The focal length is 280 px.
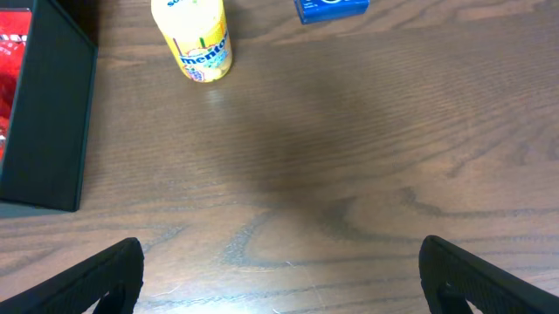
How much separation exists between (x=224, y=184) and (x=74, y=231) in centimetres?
13.9

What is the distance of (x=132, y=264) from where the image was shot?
3.59 inches

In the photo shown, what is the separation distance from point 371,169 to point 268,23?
200 mm

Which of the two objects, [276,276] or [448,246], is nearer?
[448,246]

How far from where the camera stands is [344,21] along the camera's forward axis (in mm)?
326

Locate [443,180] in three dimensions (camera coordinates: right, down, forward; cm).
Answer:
(16.3, 2.4, 27.6)

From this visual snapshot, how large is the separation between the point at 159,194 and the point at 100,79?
143mm

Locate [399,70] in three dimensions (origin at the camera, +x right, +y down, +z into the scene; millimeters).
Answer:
(134, -94, 309)

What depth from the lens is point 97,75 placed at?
29.9 cm

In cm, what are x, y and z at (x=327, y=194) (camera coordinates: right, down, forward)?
(4.8, 3.6, 26.9)

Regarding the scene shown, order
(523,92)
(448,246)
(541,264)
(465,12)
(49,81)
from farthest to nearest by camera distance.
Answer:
(465,12), (523,92), (541,264), (49,81), (448,246)

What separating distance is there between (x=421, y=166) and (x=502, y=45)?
7.23 inches

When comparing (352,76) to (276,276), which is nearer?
(276,276)

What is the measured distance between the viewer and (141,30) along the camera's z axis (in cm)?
31.6

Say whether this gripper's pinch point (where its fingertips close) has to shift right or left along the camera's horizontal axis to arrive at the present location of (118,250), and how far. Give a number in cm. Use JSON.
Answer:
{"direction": "left", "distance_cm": 4.7}

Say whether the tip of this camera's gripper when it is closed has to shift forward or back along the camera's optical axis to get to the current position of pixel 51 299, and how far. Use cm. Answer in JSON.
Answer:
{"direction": "back", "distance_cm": 3.3}

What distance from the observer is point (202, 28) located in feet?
0.736

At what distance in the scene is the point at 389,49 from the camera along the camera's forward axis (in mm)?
316

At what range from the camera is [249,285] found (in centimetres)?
24.5

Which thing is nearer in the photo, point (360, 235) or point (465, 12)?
point (360, 235)

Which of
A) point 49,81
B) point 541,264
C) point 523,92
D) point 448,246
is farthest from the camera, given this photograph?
point 523,92

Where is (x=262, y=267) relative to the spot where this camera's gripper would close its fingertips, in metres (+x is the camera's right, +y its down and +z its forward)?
(-0.013, 0.064, 0.154)

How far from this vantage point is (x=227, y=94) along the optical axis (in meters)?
0.296

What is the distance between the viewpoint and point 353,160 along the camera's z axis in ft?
0.915

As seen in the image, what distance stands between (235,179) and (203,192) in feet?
0.106

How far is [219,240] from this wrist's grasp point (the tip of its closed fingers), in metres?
0.173

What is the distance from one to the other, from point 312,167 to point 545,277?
230 millimetres
